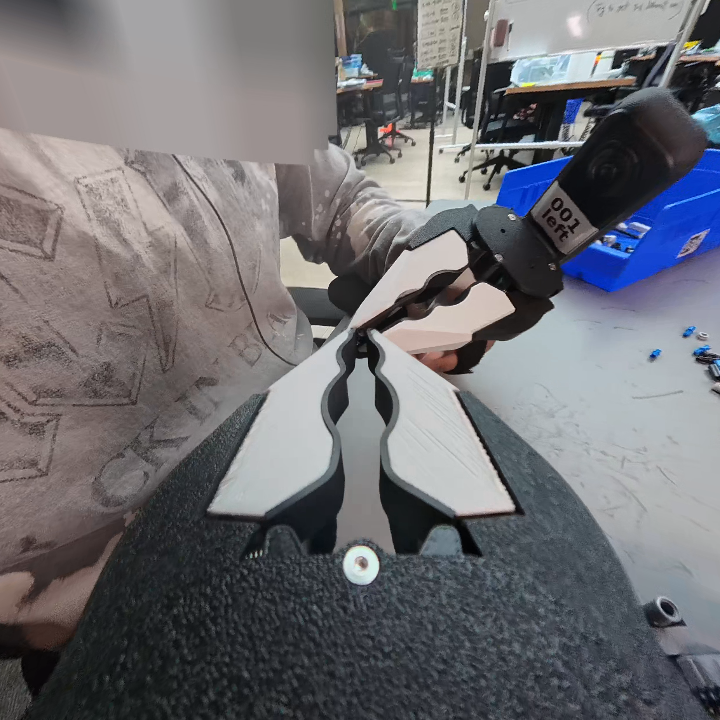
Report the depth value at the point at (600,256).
About 36.6cm

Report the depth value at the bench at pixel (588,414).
About 25.5cm

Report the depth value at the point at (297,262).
About 200.5cm

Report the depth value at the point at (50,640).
About 19.6cm

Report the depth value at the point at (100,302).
About 17.1cm

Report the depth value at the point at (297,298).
About 54.7cm

